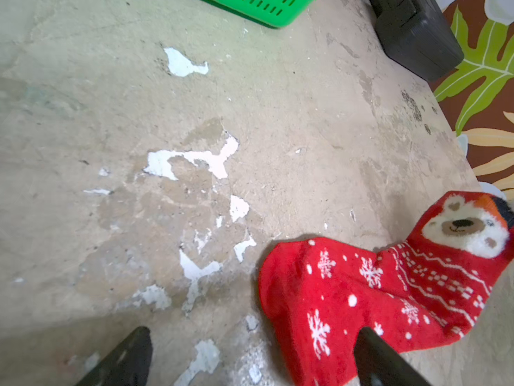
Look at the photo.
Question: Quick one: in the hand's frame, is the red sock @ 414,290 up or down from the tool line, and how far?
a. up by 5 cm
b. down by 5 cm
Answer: b

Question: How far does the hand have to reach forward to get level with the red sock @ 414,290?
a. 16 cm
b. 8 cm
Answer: b

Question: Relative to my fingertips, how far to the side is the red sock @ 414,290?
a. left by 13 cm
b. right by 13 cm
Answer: b

